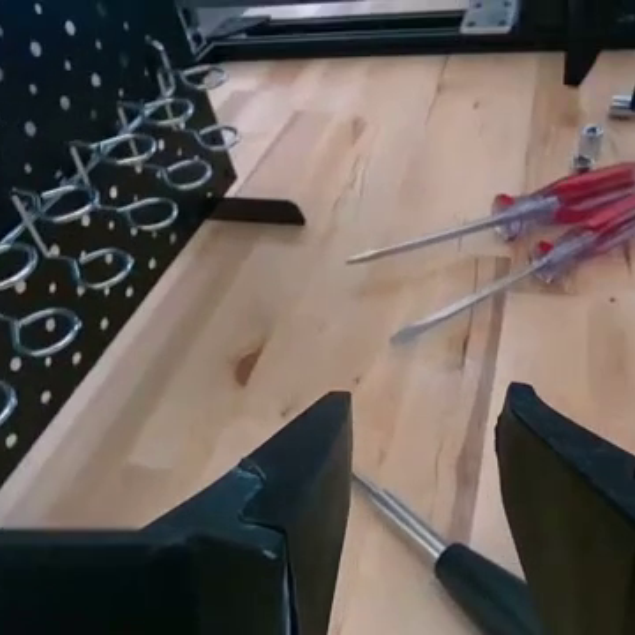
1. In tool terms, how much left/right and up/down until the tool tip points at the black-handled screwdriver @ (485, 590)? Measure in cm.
3.0 to the right / 10.5 down
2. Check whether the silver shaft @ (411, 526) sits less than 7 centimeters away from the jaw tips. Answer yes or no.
no
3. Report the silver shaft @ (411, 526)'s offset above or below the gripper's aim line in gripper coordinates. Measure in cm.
11.1 down
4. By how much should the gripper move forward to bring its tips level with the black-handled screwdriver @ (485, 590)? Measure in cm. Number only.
6.4
